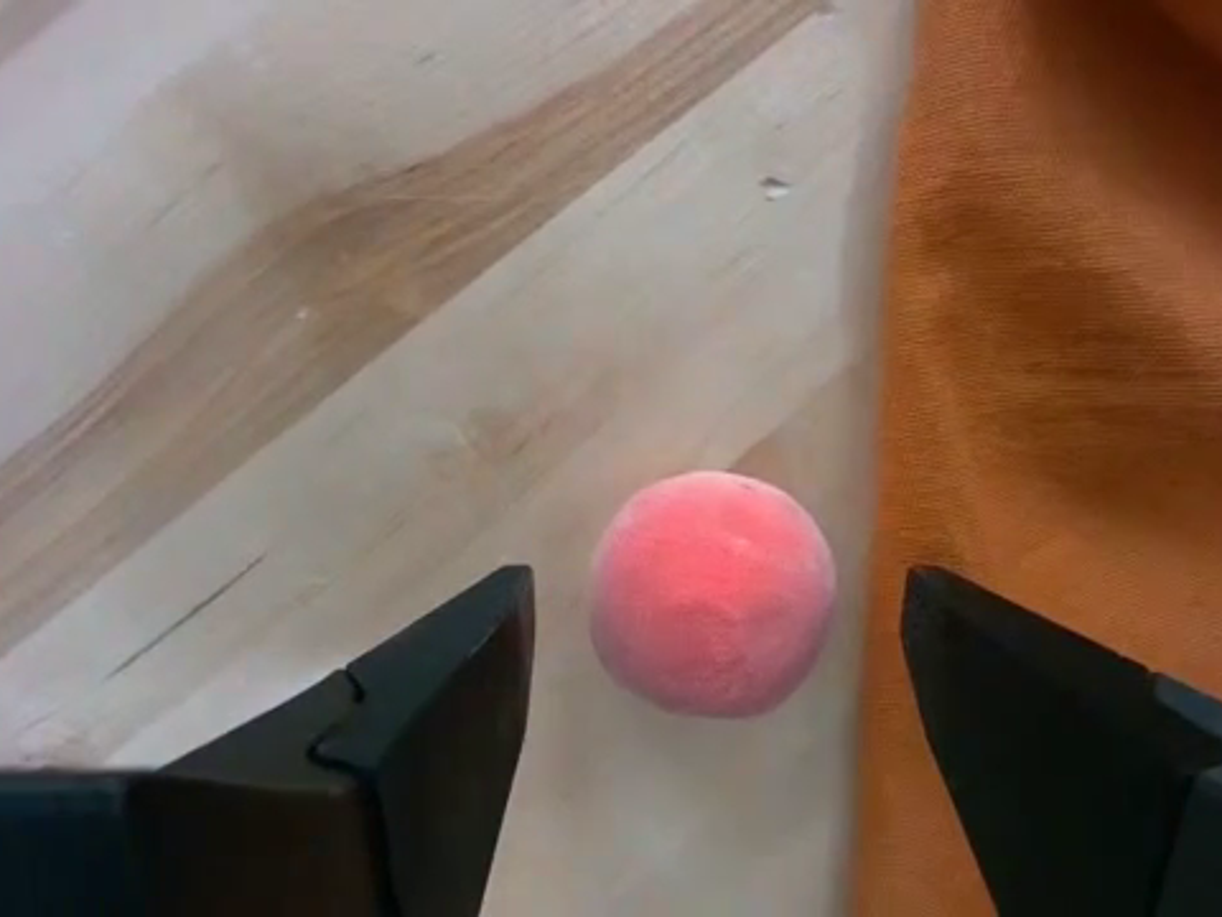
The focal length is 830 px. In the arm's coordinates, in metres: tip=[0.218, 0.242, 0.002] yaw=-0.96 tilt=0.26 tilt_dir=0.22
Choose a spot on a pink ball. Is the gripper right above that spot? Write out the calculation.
Pink ball: at (714, 564)
Spot straight below the gripper: (736, 610)
Error right in the picture ~ -0.003 m
Error up in the picture ~ 0.007 m
Picture right, in the arm's axes = (cos(yaw), sin(yaw)) = (cos(-0.96), sin(-0.96)) = (0.574, -0.819)
Picture up, in the arm's axes = (-sin(yaw), cos(yaw)) = (0.819, 0.574)
Move = error right * picture right + error up * picture up = -0.003 * (0.574, -0.819) + 0.007 * (0.819, 0.574) = (0.004, 0.006) m
Goal = tip + move = (0.218, 0.242) + (0.004, 0.006) = (0.222, 0.248) m
Distance to move = sqrt(0.004**2 + 0.006**2) = 0.007 m
Lined up (within 0.02 m)? 0.007 < 0.02, so yes
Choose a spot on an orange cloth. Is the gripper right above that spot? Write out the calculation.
Orange cloth: at (1177, 345)
Spot straight below the gripper: (736, 610)
Error right in the picture ~ 0.059 m
Error up in the picture ~ 0.036 m
Picture right, in the arm's axes = (cos(yaw), sin(yaw)) = (cos(-0.96), sin(-0.96)) = (0.574, -0.819)
Picture up, in the arm's axes = (-sin(yaw), cos(yaw)) = (0.819, 0.574)
Move = error right * picture right + error up * picture up = 0.059 * (0.574, -0.819) + 0.036 * (0.819, 0.574) = (0.063, -0.028) m
Goal = tip + move = (0.218, 0.242) + (0.063, -0.028) = (0.281, 0.214) m
Distance to move = sqrt(0.063**2 + (-0.028)**2) = 0.069 m
Lined up (within 0.02 m)? 0.069 >= 0.02, so no
